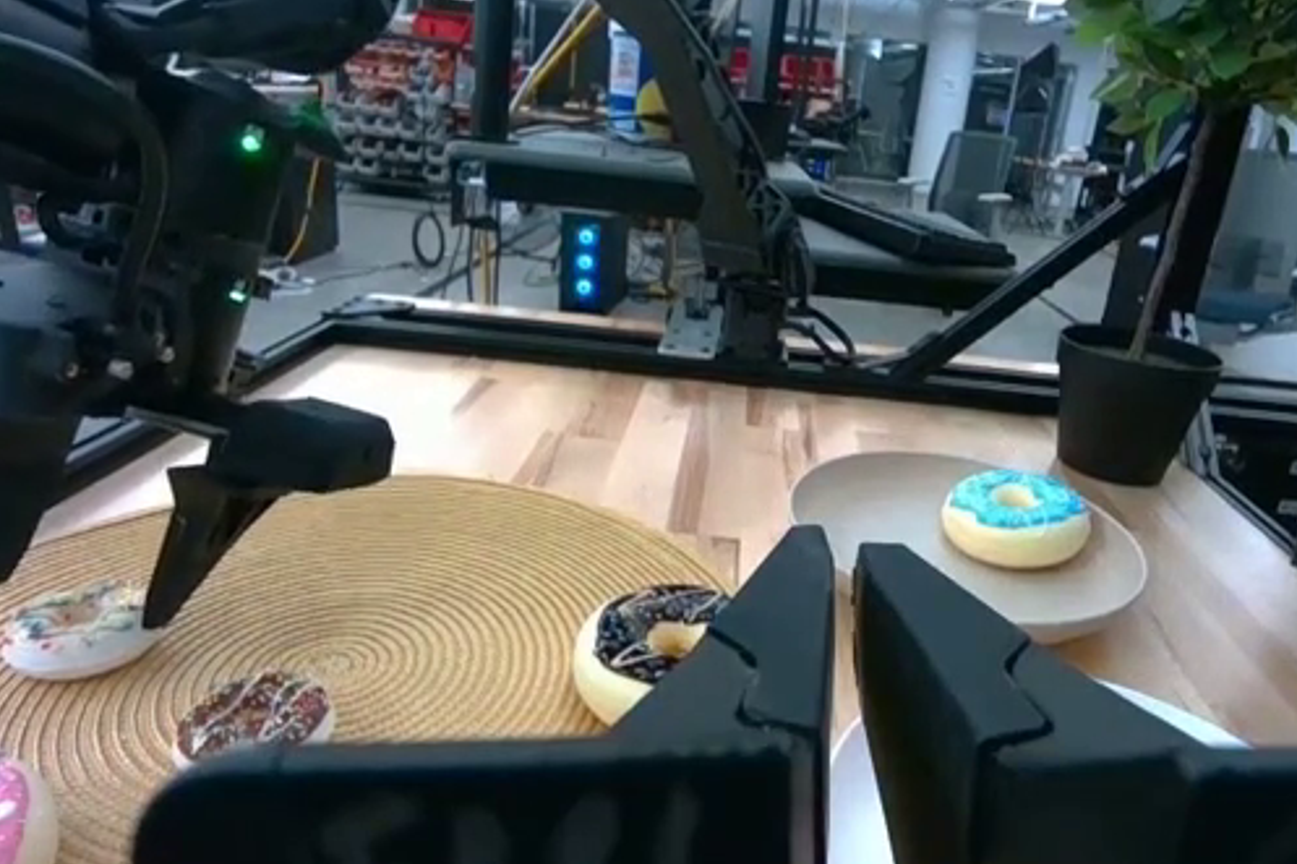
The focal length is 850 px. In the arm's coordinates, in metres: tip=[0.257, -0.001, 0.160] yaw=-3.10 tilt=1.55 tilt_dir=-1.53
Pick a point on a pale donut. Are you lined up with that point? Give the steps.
Pale donut: pixel (76, 627)
Spot straight below the gripper: below the picture
Error right in the picture ≈ -0.273 m
Error up in the picture ≈ 0.189 m
Picture right, in the arm's axes = (cos(yaw), sin(yaw)) = (cos(-3.10), sin(-3.10)) = (-0.999, -0.042)
Picture up, in the arm's axes = (-sin(yaw), cos(yaw)) = (0.042, -0.999)
Move = error right · picture right + error up · picture up = -0.273 · (-0.999, -0.042) + 0.189 · (0.042, -0.999) = (0.281, -0.177) m
Target = tip + move = (0.257, -0.001) + (0.281, -0.177) = (0.538, -0.178) m
Distance to move = √(0.281² + (-0.177)²) = 0.332 m
Lined up (within 0.02 m)? 0.332 ≥ 0.02, so no
